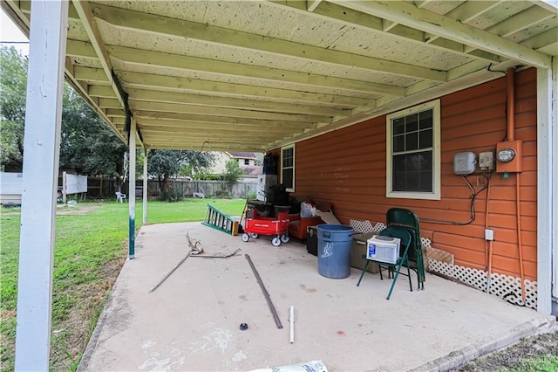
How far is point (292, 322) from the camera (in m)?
2.37
